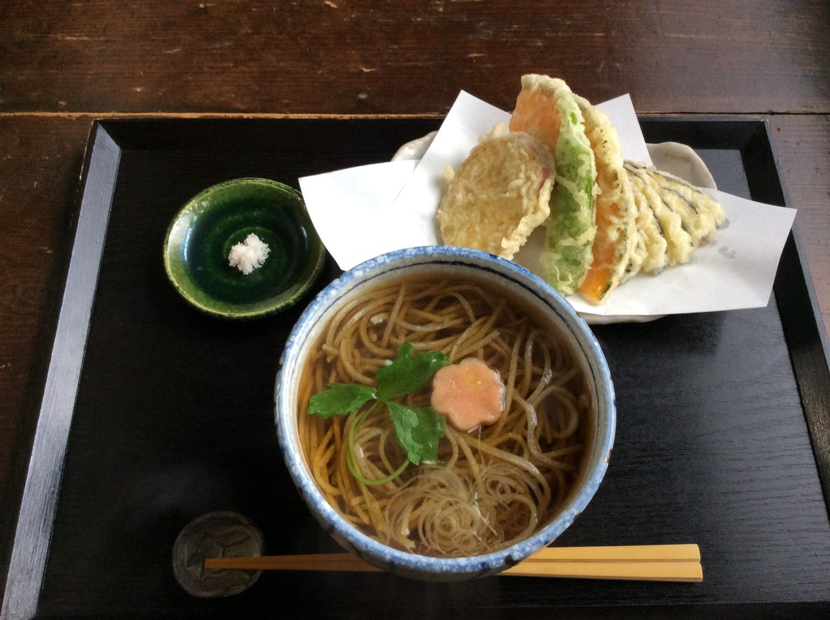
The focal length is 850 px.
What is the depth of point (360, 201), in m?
0.46
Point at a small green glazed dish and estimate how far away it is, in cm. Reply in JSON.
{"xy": [232, 228], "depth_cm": 49.0}
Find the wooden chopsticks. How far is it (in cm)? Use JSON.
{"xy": [532, 565], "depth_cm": 38.8}
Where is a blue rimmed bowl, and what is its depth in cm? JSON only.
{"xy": [516, 294], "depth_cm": 37.2}
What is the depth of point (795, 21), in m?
0.59
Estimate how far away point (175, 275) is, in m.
0.46
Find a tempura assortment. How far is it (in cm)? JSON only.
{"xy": [572, 196], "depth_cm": 42.1}
